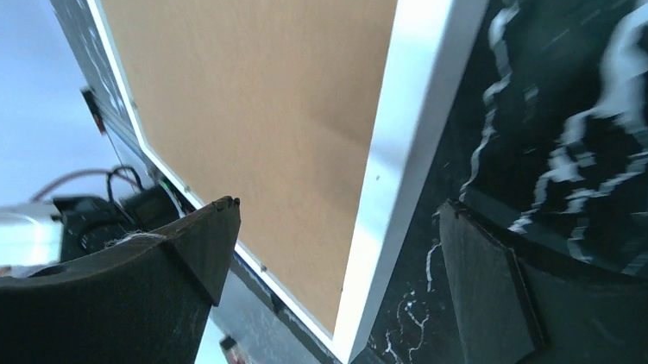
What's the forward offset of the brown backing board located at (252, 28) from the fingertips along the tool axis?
That'd be 8.7 centimetres.

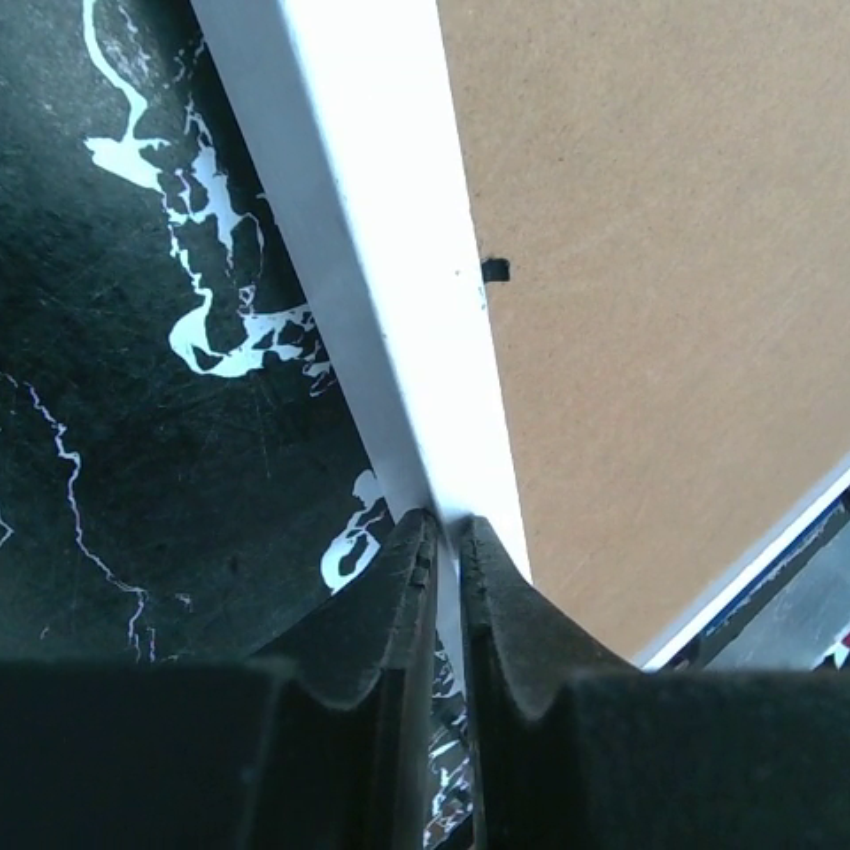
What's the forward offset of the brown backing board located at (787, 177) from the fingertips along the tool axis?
That'd be 6.2 centimetres.

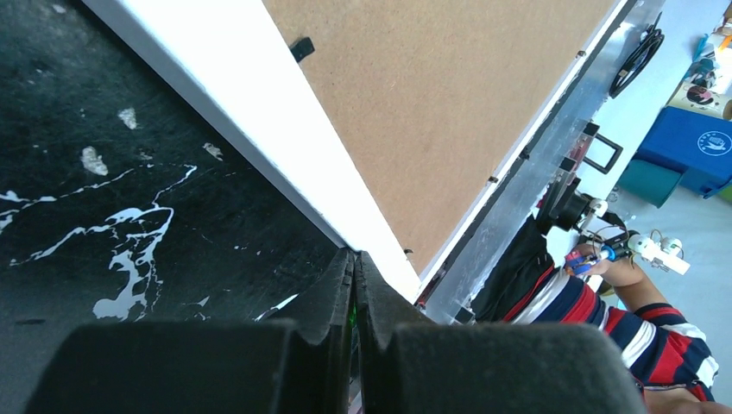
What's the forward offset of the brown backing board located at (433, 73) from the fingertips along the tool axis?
That'd be 4.8 centimetres.

